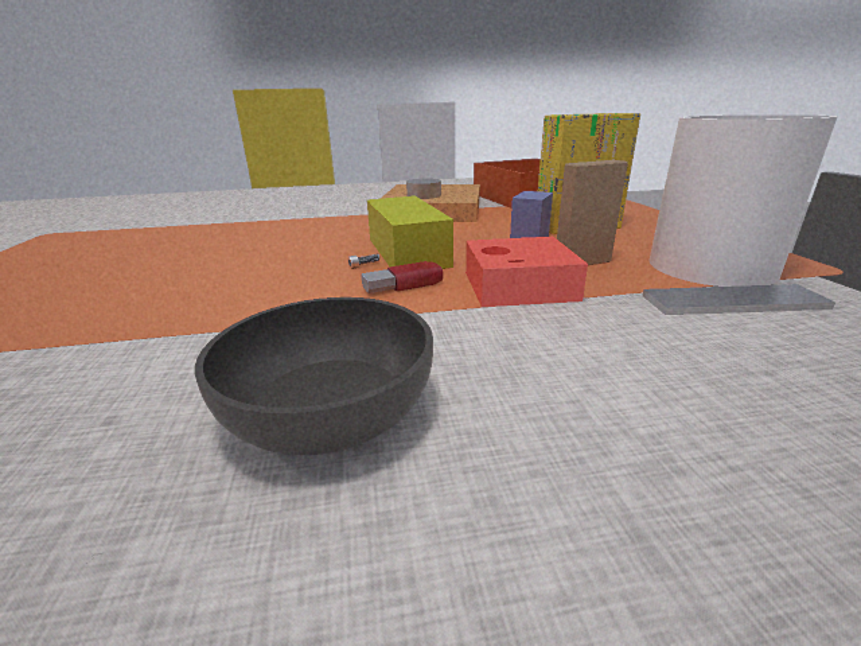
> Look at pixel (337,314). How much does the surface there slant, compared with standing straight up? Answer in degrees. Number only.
7
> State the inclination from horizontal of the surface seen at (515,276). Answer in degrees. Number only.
90
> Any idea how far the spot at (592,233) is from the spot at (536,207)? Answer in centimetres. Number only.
6.0
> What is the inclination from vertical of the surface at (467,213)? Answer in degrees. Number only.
0
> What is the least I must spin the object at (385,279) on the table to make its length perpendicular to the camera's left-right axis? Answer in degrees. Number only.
67
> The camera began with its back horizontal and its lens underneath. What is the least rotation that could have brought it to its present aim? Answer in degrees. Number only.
64
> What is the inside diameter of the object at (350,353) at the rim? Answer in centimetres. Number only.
7.8
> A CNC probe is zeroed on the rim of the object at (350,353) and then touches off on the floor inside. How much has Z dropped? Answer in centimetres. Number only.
2.5
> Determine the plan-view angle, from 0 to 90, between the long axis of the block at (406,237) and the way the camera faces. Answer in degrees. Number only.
17
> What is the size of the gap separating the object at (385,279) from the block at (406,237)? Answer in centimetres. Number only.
0.9
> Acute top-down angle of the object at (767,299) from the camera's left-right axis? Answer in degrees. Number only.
2
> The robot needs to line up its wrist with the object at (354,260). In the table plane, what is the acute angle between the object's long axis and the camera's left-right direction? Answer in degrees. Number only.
30
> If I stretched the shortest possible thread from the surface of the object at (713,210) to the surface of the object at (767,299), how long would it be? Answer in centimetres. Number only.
0.6
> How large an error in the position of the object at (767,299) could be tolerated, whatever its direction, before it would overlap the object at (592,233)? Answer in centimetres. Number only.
5.7
